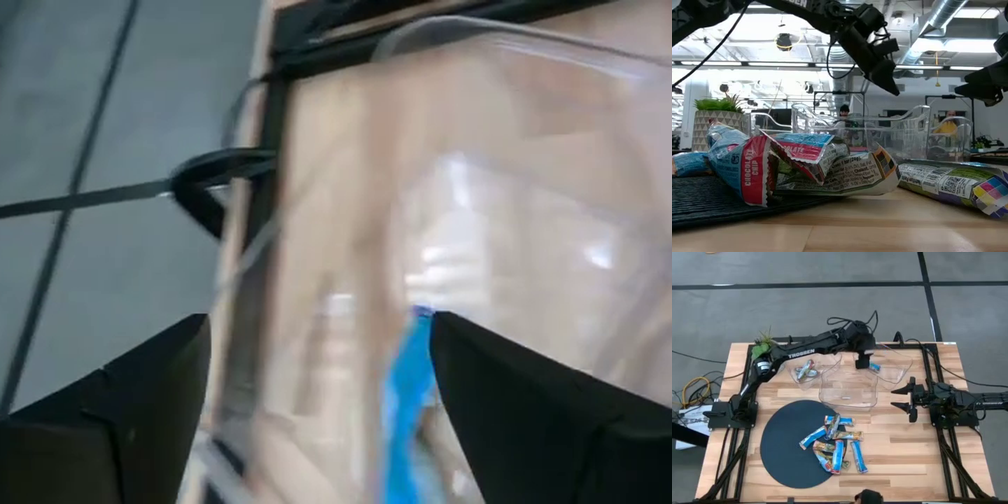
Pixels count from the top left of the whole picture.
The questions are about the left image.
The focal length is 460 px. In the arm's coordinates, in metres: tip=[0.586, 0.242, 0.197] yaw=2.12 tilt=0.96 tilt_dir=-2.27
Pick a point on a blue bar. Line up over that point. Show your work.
Blue bar: pixel (405, 407)
Spot straight below the gripper: (437, 444)
Gap right in the picture ~ -0.012 m
Gap up in the picture ~ 0.018 m
Picture right, in the arm's axes = (cos(yaw), sin(yaw)) = (cos(2.12), sin(2.12)) = (-0.522, 0.853)
Picture up, in the arm's axes = (-sin(yaw), cos(yaw)) = (-0.853, -0.522)
Move = gap right * picture right + gap up * picture up = -0.012 * (-0.522, 0.853) + 0.018 * (-0.853, -0.522) = (-0.009, -0.020) m
Goal = tip + move = (0.586, 0.242) + (-0.009, -0.020) = (0.577, 0.222) m
Distance to move = sqrt((-0.009)**2 + (-0.020)**2) = 0.022 m
Lined up to begin with (within 0.02 m)? 0.022 >= 0.02, so no
